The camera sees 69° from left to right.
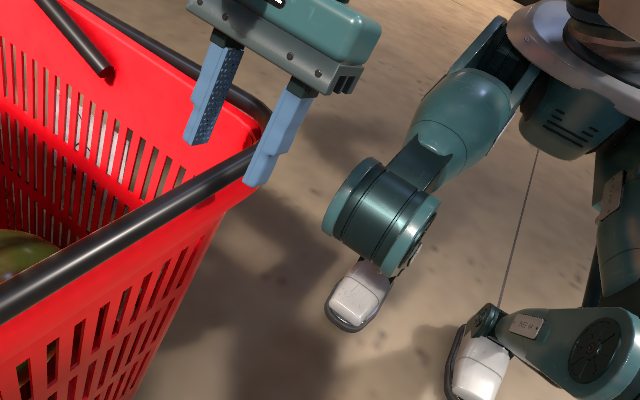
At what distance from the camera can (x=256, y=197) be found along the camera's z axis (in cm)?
106.2

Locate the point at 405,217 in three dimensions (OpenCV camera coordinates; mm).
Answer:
(87, 18, 469)

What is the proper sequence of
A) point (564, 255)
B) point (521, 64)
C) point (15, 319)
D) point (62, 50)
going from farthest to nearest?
point (564, 255)
point (521, 64)
point (62, 50)
point (15, 319)

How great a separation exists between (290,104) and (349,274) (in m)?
0.637

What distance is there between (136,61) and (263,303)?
0.516 m

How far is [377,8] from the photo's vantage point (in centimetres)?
250.3

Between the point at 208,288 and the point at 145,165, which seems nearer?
the point at 145,165

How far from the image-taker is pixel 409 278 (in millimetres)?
1029

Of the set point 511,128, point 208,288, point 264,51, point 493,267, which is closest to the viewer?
point 264,51

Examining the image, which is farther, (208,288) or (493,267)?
(493,267)

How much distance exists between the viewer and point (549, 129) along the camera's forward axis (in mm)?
683

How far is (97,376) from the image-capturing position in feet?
1.476

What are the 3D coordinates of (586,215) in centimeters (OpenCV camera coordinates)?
(87.9, 5.1, 152.5)

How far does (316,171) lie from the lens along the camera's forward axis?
1.213 meters

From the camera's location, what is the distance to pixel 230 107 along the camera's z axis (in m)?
0.440

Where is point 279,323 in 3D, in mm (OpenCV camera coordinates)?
(-73, 223, 833)

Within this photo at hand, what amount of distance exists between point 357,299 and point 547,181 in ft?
3.527

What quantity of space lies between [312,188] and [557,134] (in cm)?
60.3

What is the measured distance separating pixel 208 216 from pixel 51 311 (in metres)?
0.132

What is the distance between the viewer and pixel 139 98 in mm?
482

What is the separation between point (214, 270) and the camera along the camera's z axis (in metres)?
0.872

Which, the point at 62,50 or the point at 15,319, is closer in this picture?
the point at 15,319

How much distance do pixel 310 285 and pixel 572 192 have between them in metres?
1.157
